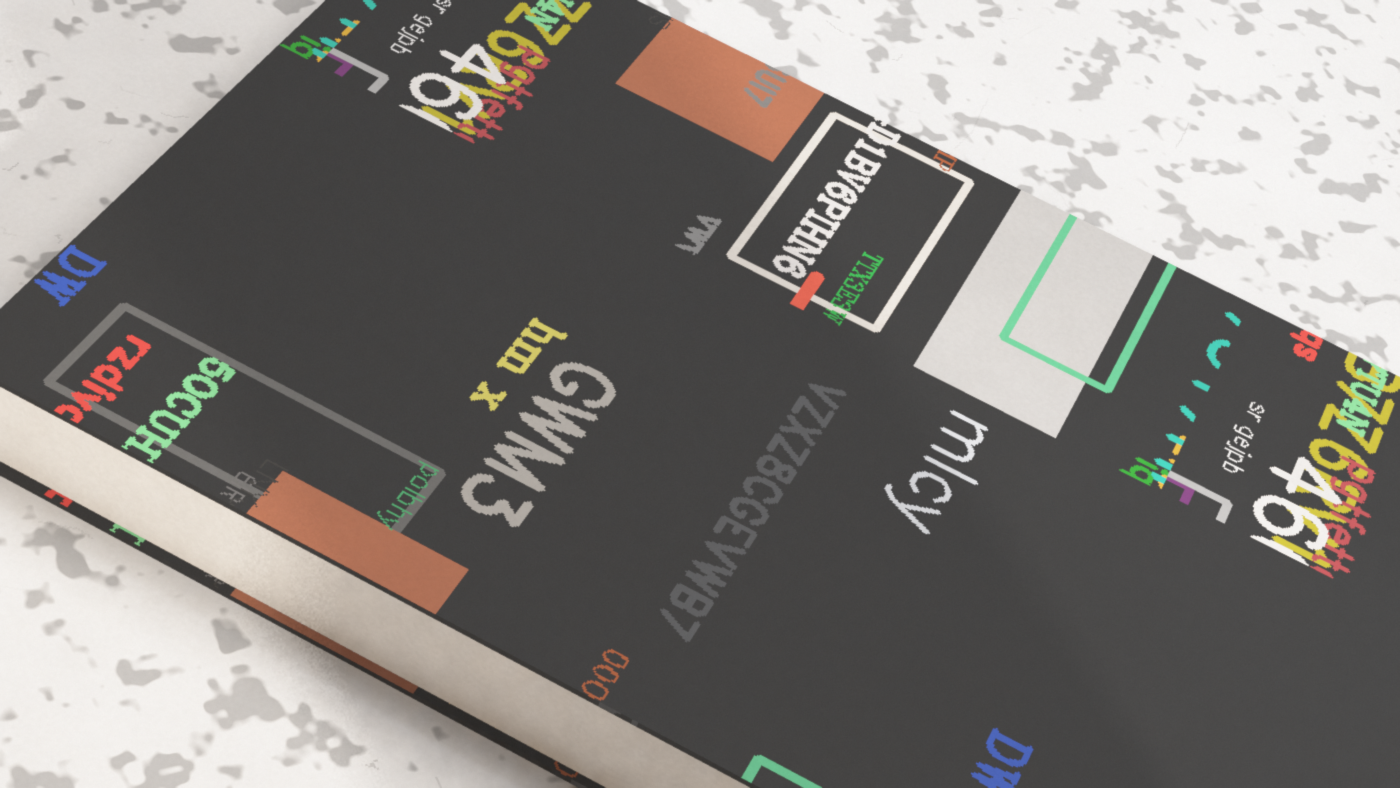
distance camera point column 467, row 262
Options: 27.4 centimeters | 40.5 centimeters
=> 40.5 centimeters
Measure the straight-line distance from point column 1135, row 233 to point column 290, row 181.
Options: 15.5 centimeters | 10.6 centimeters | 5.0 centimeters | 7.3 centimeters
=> 15.5 centimeters
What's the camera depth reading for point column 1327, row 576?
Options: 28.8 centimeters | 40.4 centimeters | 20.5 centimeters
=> 40.4 centimeters
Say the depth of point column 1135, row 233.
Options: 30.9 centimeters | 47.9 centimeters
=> 47.9 centimeters
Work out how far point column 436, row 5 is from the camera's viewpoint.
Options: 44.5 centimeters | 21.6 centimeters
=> 44.5 centimeters
